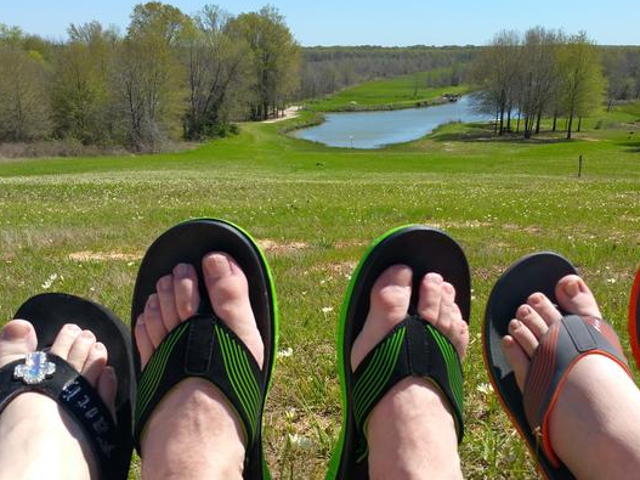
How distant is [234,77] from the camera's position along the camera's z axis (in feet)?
190

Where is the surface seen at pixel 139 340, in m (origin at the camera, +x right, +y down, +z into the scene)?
(-0.68, 0.38, 2.20)

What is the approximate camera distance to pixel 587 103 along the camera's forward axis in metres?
56.8

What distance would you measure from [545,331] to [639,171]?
3231cm

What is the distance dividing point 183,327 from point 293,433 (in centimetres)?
54

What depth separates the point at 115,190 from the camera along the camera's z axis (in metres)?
13.3

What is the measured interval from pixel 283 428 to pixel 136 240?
4.76 meters

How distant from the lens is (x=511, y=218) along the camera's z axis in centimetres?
850

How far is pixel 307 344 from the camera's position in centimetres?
284

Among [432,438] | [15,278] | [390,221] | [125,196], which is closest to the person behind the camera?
[432,438]

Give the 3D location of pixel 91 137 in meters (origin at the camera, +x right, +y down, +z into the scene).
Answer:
(-18.68, -8.35, 48.69)

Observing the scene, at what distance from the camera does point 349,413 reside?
73.2 inches

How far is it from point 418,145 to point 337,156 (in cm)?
1546

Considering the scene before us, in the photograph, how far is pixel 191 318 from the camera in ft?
6.89

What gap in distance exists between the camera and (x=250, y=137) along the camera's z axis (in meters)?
54.8

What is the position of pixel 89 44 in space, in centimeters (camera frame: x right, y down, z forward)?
(-1986, -1684, 5134)

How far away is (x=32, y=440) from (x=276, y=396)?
93 centimetres

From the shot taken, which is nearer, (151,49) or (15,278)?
(15,278)

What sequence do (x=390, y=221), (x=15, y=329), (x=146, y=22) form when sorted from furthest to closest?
(x=146, y=22) → (x=390, y=221) → (x=15, y=329)

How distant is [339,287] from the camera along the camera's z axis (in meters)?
4.07

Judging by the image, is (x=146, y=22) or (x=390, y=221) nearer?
(x=390, y=221)

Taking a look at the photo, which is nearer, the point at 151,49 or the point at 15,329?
the point at 15,329

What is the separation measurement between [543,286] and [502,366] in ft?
1.42
